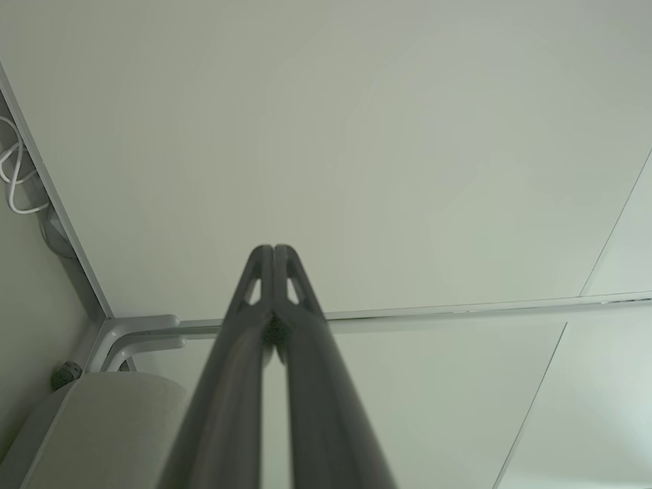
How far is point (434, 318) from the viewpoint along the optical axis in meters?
0.952

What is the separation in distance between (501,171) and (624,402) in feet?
3.120

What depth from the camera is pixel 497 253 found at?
34.00 inches

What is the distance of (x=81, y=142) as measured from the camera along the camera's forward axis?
2.052 ft

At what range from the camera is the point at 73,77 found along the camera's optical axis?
560 mm

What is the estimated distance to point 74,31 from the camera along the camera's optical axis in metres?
0.522

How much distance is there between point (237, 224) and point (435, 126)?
0.429 meters

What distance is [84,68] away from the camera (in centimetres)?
55.6

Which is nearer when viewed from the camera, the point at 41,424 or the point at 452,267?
the point at 41,424

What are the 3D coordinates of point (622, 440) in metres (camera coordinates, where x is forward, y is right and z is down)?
(1.328, 0.995, 0.660)

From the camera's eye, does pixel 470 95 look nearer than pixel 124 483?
No

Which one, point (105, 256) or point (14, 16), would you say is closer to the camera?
point (14, 16)

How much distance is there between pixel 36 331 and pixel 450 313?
94.3cm

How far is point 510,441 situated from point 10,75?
1.653 meters

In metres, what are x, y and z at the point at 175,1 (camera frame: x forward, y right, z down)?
(0.522, -0.230, -0.375)

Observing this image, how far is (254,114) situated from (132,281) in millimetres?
497

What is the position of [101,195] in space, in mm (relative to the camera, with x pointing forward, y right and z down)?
(690, -455, -98)

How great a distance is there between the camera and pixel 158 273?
0.817m

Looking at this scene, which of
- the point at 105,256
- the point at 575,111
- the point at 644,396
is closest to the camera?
the point at 575,111

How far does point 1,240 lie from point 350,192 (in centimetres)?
67.7

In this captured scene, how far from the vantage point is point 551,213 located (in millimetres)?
810

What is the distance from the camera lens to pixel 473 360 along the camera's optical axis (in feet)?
3.421

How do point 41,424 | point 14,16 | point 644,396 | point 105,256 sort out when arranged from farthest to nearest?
point 644,396 → point 105,256 → point 41,424 → point 14,16
